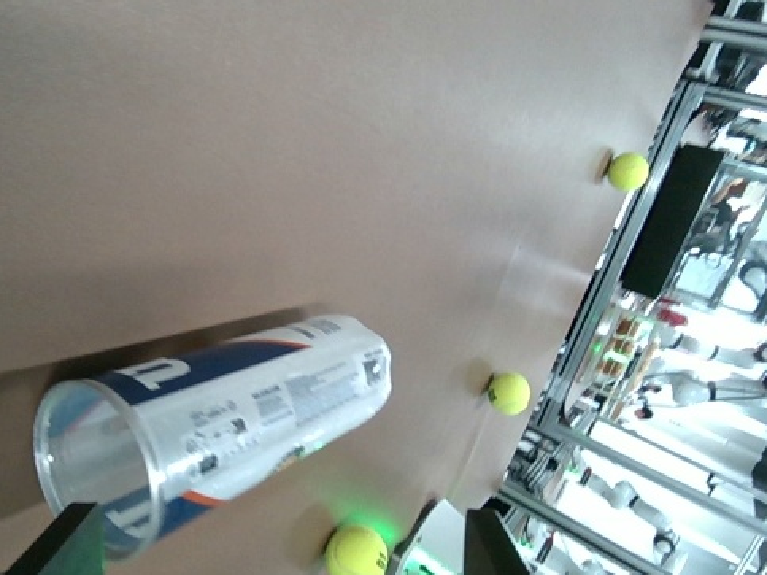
How far do the fingertips need to slide left or right to match up with the can @ column 161, row 439, in inches?
Answer: 2.2 in left
Moving forward 2 in along where it's aimed, does the hand stay short of the can @ column 161, row 439? (Y/N)
Answer: Y
